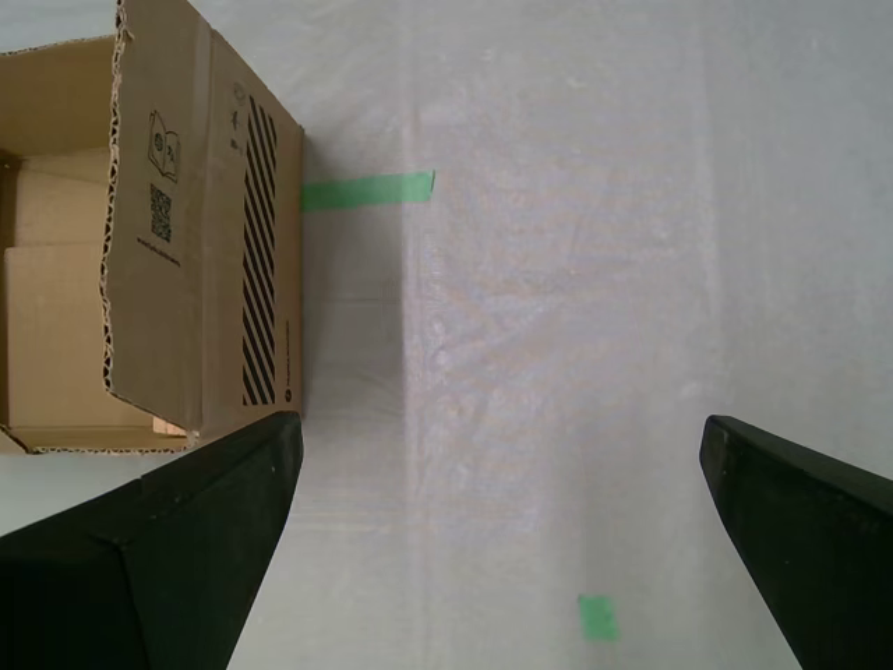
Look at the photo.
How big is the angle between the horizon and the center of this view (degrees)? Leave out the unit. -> 80
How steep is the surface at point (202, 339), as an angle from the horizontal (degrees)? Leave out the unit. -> 83
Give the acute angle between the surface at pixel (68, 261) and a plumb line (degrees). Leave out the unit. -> 89
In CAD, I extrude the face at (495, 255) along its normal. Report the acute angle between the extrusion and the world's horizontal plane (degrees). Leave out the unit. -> 90
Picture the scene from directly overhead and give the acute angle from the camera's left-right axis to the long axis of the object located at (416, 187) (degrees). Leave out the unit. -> 2
